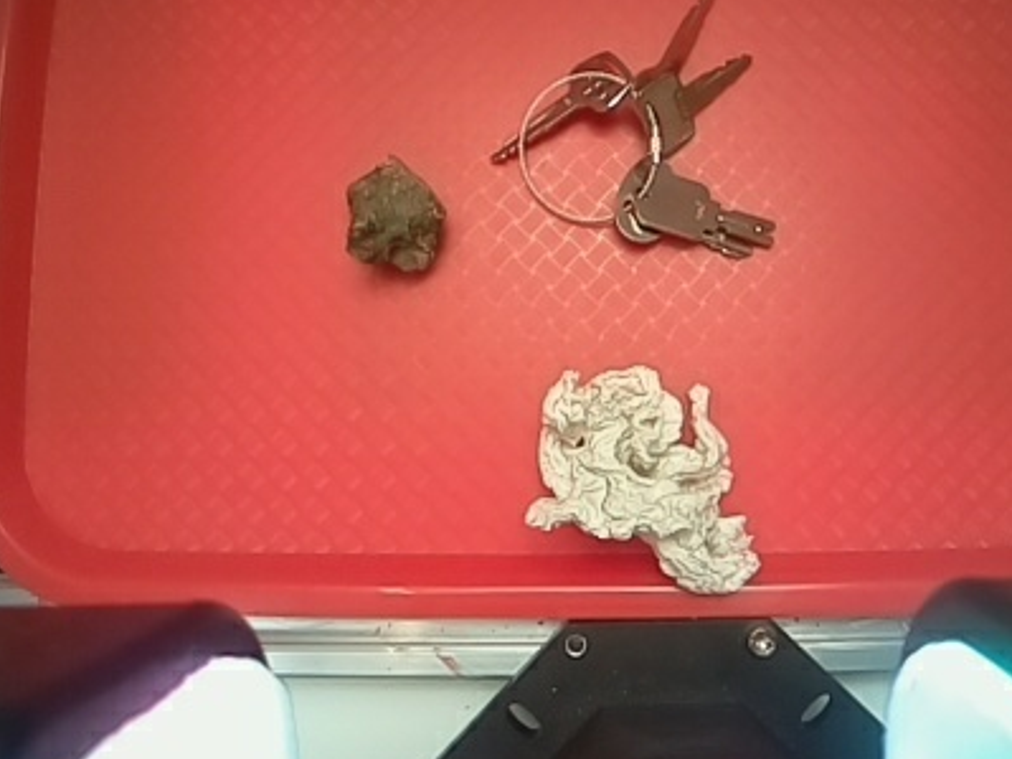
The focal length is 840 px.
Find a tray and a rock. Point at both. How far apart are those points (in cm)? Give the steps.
Tray: at (41, 496), depth ≈ 29.1 cm
Rock: at (396, 217), depth ≈ 27.1 cm
Offset in the image plane ≈ 16.3 cm
Depth offset = 29.1 − 27.1 = 2.0 cm
Distance = √(offset in the image plane² + depth offset²) = √(16.3² + 2.0²) = 16.4 cm
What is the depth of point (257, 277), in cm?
29.6
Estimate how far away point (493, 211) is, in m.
0.30
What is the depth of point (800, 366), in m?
0.29
